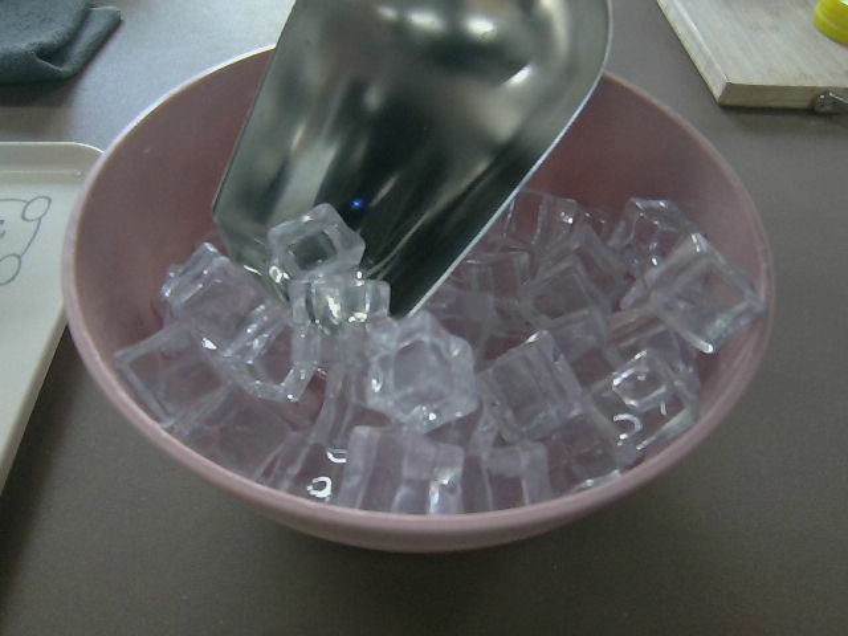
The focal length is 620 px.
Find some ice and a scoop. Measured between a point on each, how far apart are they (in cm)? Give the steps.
Ice: pixel (380, 457), depth ≈ 15.7 cm
Scoop: pixel (404, 113), depth ≈ 19.6 cm
Offset across the image ≈ 10.1 cm
Depth offset = 19.6 - 15.7 = 3.9 cm
Distance = √(offset across the image² + depth offset²) = √(10.1² + 3.9²) = 10.8 cm
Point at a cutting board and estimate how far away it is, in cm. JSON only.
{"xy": [761, 53], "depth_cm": 40.5}
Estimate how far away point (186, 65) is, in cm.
39.7
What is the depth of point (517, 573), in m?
0.211
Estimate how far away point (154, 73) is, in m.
0.390
